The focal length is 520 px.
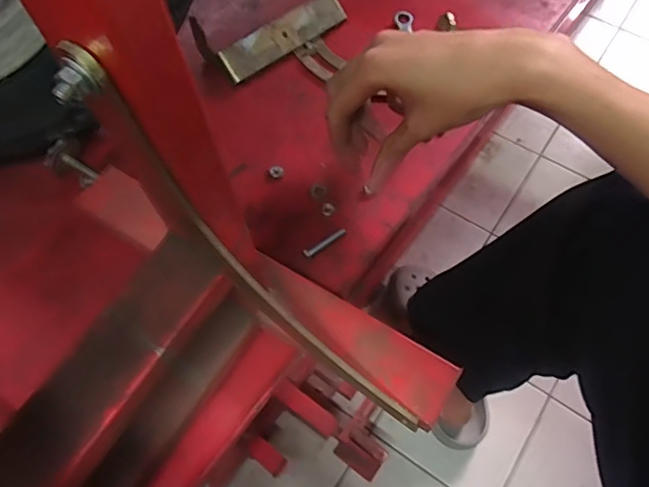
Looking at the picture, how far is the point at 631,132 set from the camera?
0.29 meters

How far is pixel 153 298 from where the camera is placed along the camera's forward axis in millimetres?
254

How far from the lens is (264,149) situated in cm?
43.6

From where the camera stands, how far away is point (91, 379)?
238 mm

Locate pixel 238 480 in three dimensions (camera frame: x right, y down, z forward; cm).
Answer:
(-12.8, 35.0, 77.2)

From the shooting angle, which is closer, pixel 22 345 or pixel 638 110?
pixel 638 110

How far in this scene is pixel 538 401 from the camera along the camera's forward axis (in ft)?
2.49

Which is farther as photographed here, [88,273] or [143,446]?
[88,273]

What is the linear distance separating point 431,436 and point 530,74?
2.037 feet

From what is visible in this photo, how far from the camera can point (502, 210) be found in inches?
37.47

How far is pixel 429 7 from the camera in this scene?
492mm

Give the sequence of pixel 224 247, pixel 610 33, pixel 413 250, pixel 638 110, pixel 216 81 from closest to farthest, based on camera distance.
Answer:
pixel 224 247 → pixel 638 110 → pixel 216 81 → pixel 413 250 → pixel 610 33

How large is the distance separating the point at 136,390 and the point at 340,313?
0.438ft

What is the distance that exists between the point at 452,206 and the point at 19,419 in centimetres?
83.5

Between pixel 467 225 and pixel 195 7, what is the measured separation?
0.61 m

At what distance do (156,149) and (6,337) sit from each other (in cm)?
26.9

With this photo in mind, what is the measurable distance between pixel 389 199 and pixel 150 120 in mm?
259

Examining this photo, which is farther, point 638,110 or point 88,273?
point 88,273

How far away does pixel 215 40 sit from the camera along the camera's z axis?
1.631ft

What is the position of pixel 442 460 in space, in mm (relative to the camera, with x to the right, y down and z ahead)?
(174, 319, 771)

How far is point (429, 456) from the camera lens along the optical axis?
773mm

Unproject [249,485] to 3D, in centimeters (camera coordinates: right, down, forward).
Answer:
(-11.0, 35.6, 76.8)

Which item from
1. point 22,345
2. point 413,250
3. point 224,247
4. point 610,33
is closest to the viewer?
point 224,247
